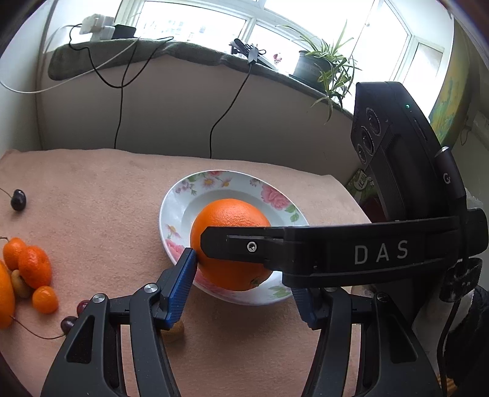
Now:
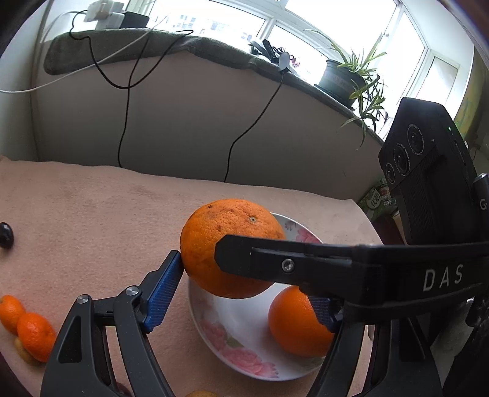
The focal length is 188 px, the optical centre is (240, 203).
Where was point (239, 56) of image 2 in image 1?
[212, 55]
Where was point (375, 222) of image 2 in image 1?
[364, 201]
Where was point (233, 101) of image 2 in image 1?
[209, 92]
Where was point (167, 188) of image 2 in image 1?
[153, 161]
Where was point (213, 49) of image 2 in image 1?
[189, 51]
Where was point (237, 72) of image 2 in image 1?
[210, 68]
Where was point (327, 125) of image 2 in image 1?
[300, 108]
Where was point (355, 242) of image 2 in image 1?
[331, 208]
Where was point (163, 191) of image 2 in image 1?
[150, 163]
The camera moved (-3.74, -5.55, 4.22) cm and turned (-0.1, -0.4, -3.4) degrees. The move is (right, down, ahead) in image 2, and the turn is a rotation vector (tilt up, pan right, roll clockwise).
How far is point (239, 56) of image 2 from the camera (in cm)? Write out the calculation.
In image 1: (212, 55)
Lens distortion: too large to triangulate
Depth by eye ~ 26.0 cm
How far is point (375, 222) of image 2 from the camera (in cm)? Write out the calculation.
In image 1: (364, 201)
Lens distortion: too large to triangulate
Depth by eye ~ 70.8 cm
